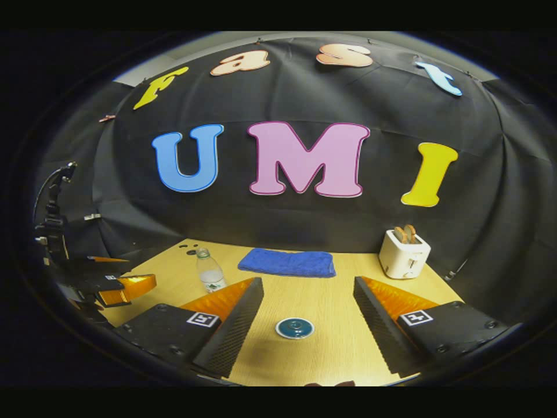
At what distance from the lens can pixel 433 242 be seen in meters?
0.562

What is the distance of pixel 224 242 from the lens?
0.779m

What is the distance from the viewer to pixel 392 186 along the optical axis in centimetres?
51.4

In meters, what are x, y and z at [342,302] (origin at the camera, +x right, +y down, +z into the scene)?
(0.186, 0.325, 0.438)

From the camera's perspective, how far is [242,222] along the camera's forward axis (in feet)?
2.285

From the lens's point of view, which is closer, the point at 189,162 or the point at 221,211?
the point at 189,162

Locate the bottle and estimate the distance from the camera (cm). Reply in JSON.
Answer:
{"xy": [210, 270], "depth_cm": 35.4}

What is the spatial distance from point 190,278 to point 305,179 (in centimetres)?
59.7

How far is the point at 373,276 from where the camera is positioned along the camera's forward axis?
54.8 centimetres

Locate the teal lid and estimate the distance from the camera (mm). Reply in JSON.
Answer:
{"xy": [294, 328], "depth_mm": 332}

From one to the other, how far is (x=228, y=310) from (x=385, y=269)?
0.648 meters

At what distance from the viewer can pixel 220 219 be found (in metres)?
0.709

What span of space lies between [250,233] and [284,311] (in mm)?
389

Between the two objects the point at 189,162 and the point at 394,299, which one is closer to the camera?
the point at 394,299

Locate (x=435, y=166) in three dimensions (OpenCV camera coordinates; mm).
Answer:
(563, -201, 424)

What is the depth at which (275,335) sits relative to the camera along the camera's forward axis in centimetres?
32.4

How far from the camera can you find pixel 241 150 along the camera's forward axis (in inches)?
21.63

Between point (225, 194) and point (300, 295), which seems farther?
point (225, 194)

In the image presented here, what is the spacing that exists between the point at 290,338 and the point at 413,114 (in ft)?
2.801
